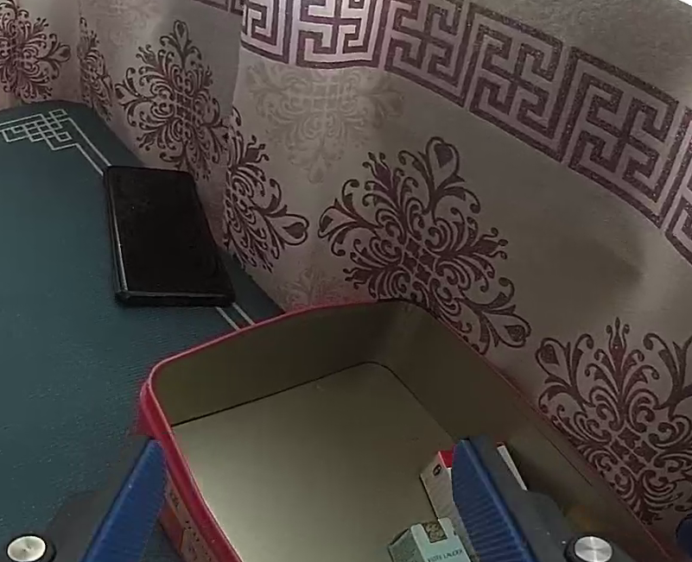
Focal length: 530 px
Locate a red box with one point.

(219, 542)

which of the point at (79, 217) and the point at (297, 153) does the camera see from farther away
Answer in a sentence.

Of the two, the point at (79, 217) and the point at (297, 153), the farther is the point at (79, 217).

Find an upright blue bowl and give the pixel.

The camera can't see the upright blue bowl from here.

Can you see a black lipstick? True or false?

False

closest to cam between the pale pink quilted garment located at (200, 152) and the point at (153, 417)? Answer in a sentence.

I can't tell, because I don't see any pale pink quilted garment.

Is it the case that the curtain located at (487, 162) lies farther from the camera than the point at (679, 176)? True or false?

True

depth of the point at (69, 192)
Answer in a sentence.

In this image, the depth of the point at (69, 192) is roughly 14.9 in.

